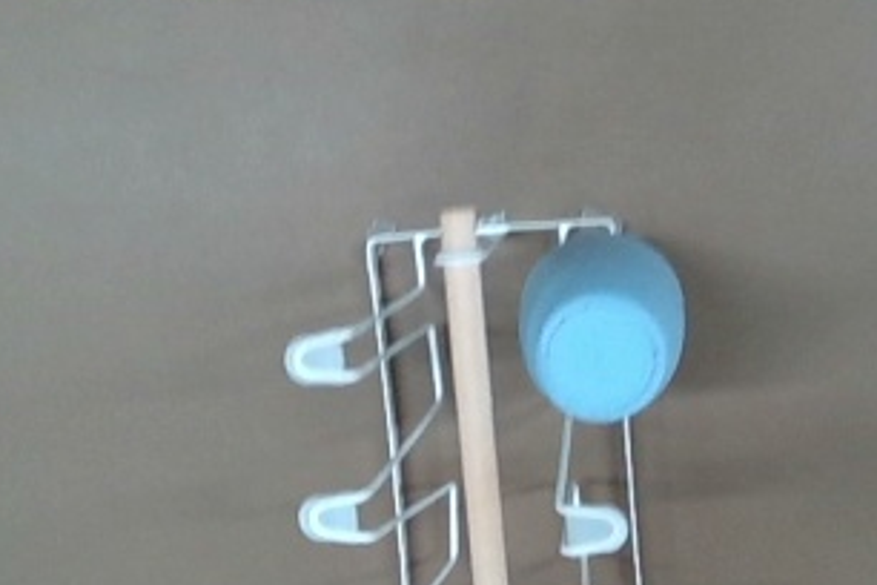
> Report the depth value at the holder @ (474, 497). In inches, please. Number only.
17.2
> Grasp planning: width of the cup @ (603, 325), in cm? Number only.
6.8
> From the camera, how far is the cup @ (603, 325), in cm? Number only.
43.8
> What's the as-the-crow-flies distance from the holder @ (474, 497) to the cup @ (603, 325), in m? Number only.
0.084
